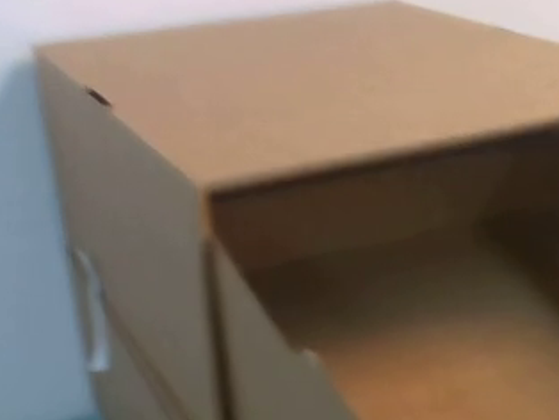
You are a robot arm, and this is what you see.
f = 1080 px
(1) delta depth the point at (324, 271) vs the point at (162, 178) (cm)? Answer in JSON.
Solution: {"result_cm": 20.8}
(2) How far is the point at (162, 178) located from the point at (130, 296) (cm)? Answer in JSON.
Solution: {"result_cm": 13.9}
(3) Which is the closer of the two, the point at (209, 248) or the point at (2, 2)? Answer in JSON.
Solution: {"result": "point at (209, 248)"}
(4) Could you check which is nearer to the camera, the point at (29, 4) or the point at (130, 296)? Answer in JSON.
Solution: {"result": "point at (130, 296)"}
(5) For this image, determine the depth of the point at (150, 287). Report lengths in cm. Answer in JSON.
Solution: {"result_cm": 53.5}
